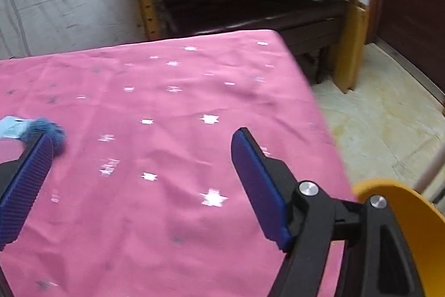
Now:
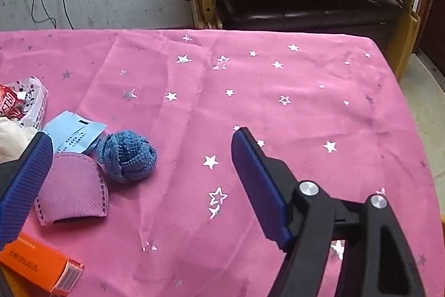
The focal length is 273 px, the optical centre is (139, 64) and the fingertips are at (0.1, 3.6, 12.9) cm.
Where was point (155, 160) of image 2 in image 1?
[63, 139]
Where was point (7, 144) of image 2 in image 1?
out of view
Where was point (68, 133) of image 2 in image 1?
[6, 128]
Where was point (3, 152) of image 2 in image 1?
out of view
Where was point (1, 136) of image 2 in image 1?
out of view
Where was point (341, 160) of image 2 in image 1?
[220, 128]
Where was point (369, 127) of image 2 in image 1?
[253, 100]
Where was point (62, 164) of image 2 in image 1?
out of view
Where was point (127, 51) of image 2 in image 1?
[57, 69]
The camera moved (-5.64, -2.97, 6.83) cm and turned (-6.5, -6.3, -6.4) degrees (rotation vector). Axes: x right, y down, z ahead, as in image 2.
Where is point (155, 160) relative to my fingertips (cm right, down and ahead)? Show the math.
Match in image 1: (63, 139)
Lens distortion: too large to triangulate
Depth ≈ 17.0 cm
Right of the camera ≈ 1.1 cm
Down from the camera ≈ 6.3 cm
From the fingertips = (right, down, depth) - fingertips = (1.1, 6.3, 17.0) - (0.1, 3.6, 12.9) = (1.0, 2.7, 4.1) cm
Is that point where the fingertips would close? no
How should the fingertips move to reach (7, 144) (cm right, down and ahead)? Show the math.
Match in image 1: out of view, so can't triangulate
Depth ≈ 15.9 cm
Right of the camera ≈ -8.7 cm
Down from the camera ≈ 5.3 cm
From the fingertips = (right, down, depth) - fingertips = (-8.7, 5.3, 15.9) - (0.1, 3.6, 12.9) = (-8.8, 1.7, 3.0) cm
Is that point where the fingertips would close? no
